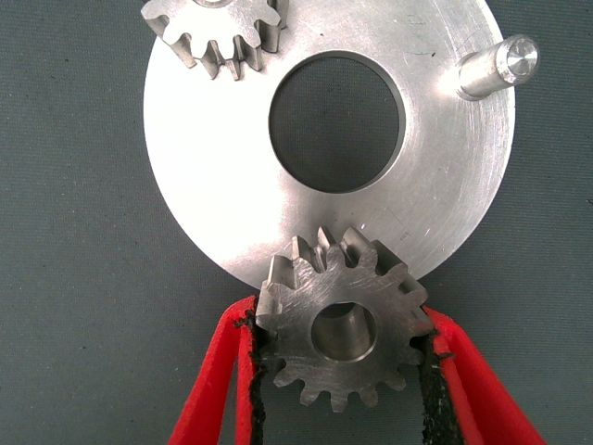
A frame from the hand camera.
Operator: If you stretched a string from the point at column 93, row 402 straight to the shiny pinned carrier disc at column 213, row 205, how long would it be? Give it in inches. Digits only.
Robot: 3.8
Operator: Where along the depth axis is the point at column 214, row 288, counting from the camera? Give it in inches. Digits only.
Robot: 5.6
Operator: Depth estimate for the point at column 428, row 146, please. Give it in inches. Digits only.
Robot: 5.4
Operator: Work out how far the point at column 331, row 88 is from the point at column 214, row 288. Give it in inches. Digits only.
Robot: 3.5
Operator: Quick check: how far is the point at column 480, row 70 from the point at column 428, row 146? Give it in inches. Digits only.
Robot: 1.2
